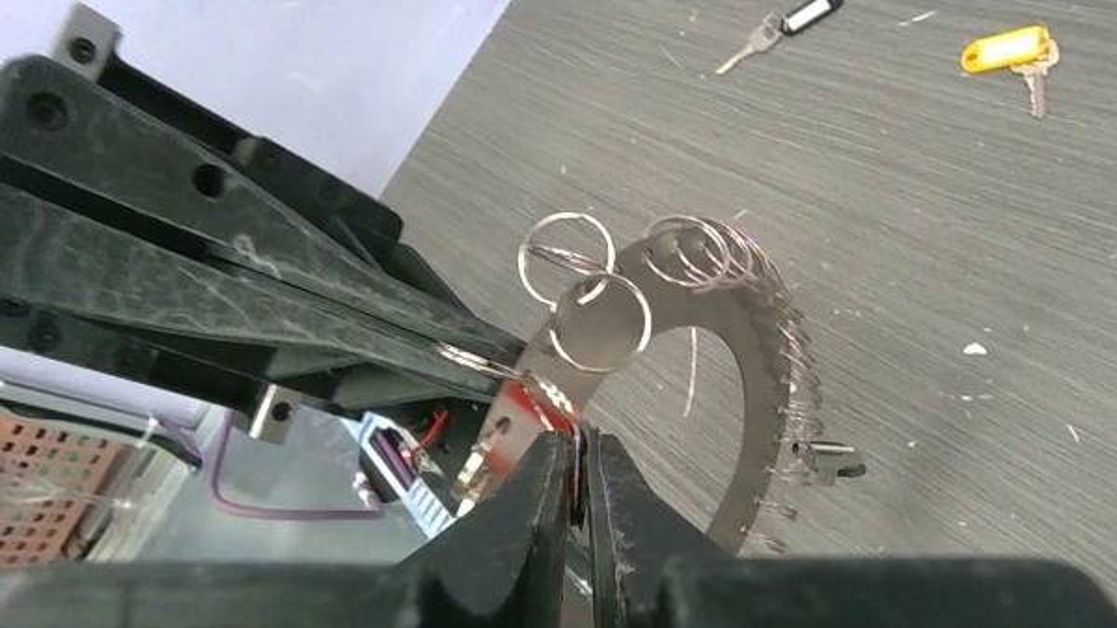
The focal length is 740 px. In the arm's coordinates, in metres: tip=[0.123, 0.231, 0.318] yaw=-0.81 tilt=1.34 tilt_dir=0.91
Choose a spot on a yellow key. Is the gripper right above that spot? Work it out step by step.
Yellow key: pixel (1026, 45)
Going straight down, the gripper lands at: (900, 593)
Offset right in the image ~ 0.128 m
Offset up in the image ~ 0.304 m
Image right, in the arm's axes = (cos(yaw), sin(yaw)) = (cos(-0.81), sin(-0.81)) = (0.689, -0.724)
Image up, in the arm's axes = (-sin(yaw), cos(yaw)) = (0.724, 0.689)
Move = offset right * image right + offset up * image up = 0.128 * (0.689, -0.724) + 0.304 * (0.724, 0.689) = (0.308, 0.117) m
Target = tip + move = (0.123, 0.231) + (0.308, 0.117) = (0.431, 0.348) m
Distance to move = sqrt(0.308**2 + 0.117**2) = 0.329 m
Lined up (within 0.02 m)? 0.329 >= 0.02, so no
